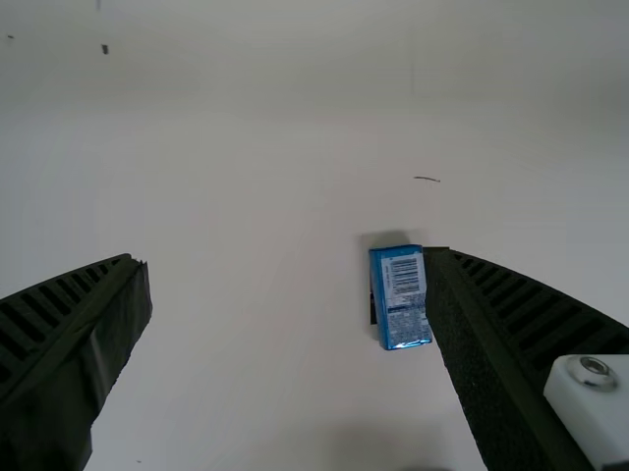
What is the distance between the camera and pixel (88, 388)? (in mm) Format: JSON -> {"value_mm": 80}
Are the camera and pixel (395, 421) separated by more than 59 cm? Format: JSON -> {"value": false}
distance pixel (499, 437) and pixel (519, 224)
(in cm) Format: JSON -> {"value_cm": 30.4}
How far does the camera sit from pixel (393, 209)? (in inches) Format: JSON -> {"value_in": 12.2}
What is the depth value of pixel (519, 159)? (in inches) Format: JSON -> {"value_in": 13.1}
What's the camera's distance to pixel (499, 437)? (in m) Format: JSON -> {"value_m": 0.071}
